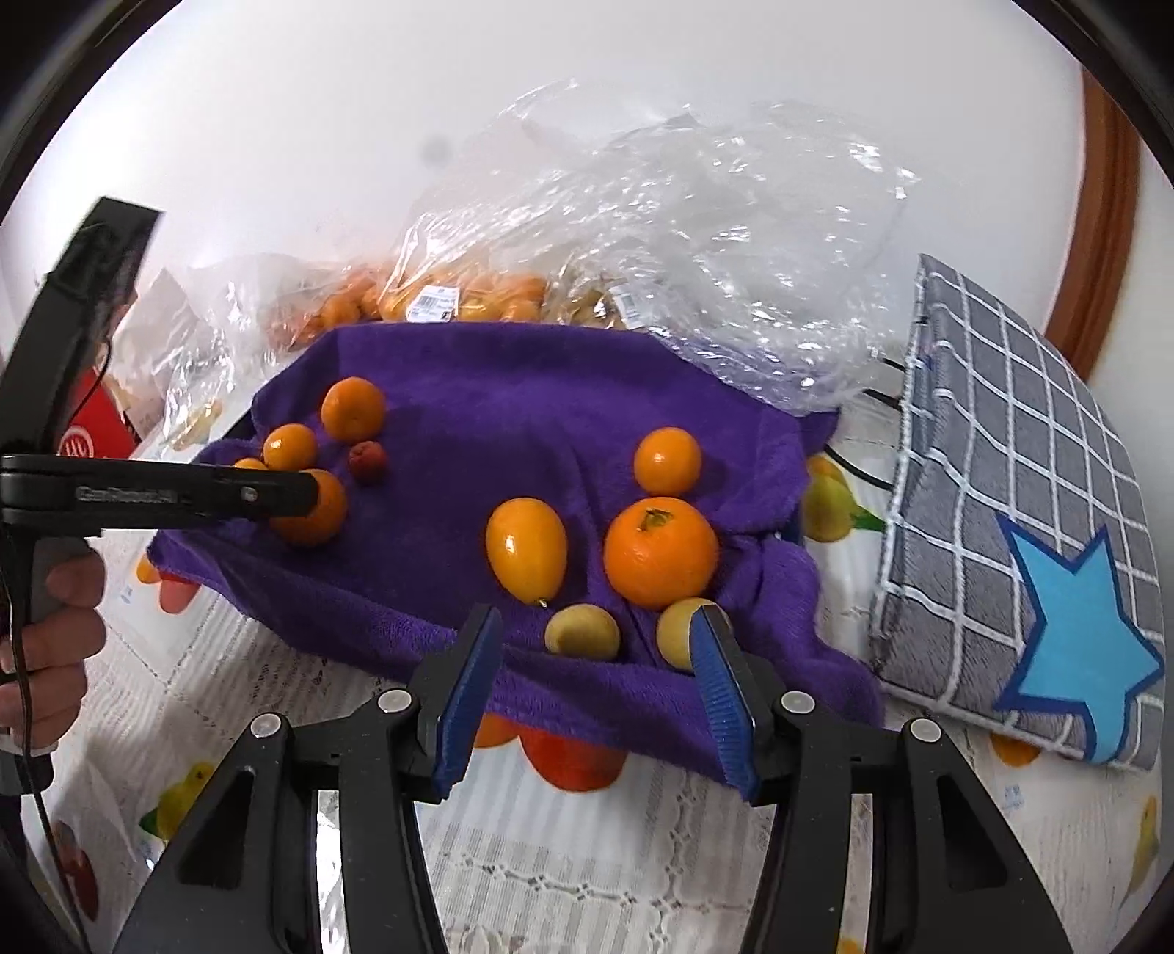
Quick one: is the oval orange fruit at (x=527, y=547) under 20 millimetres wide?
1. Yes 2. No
2
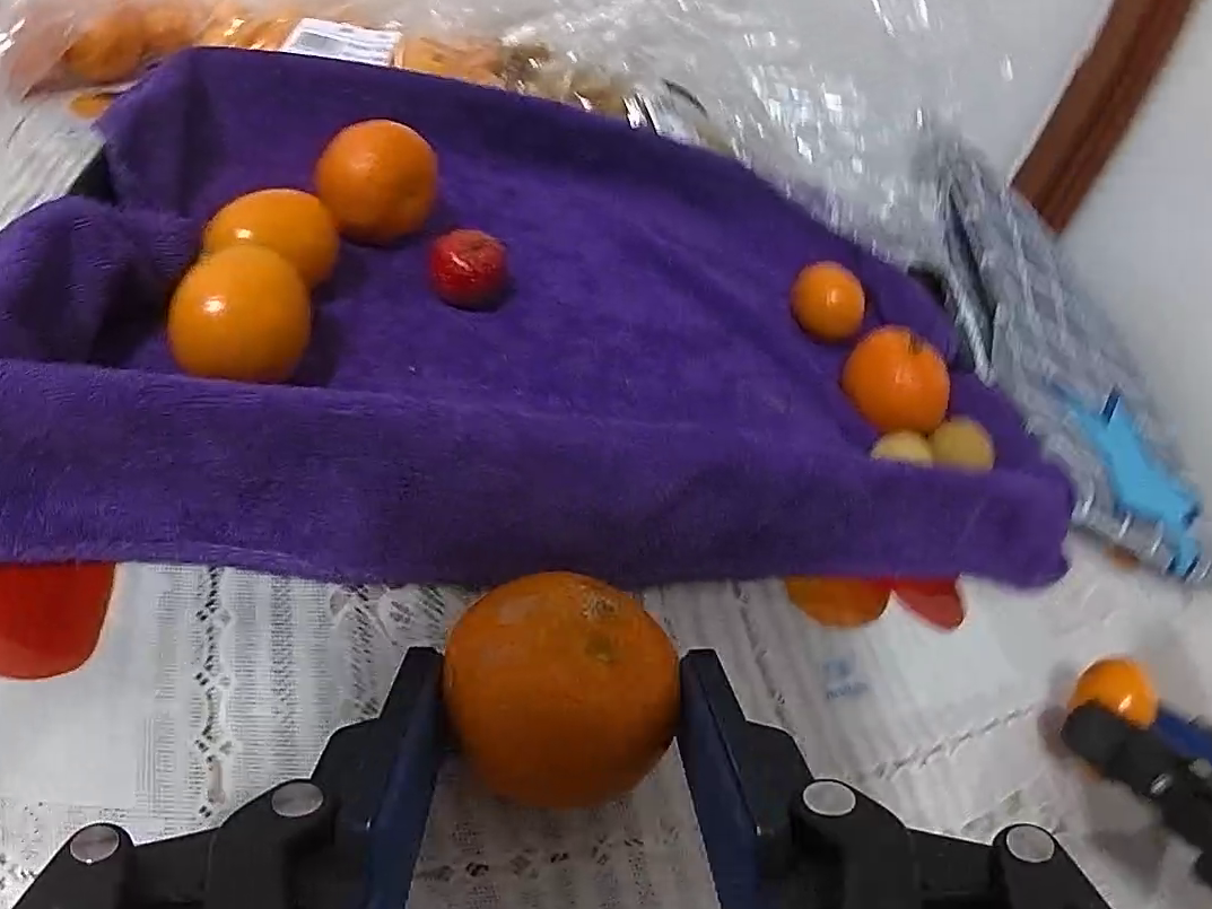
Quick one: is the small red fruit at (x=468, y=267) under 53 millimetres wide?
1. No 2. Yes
2
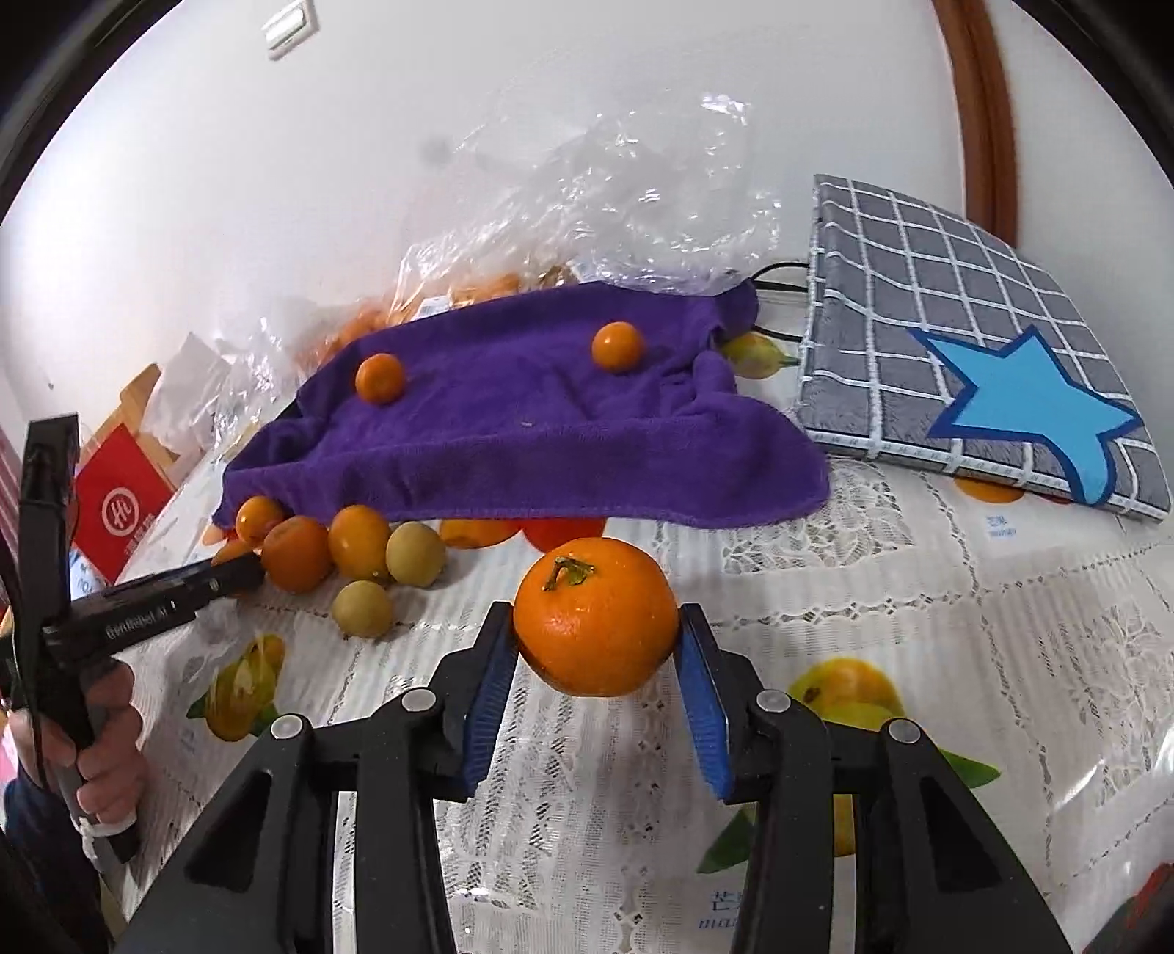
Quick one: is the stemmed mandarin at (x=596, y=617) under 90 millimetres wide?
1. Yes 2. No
1
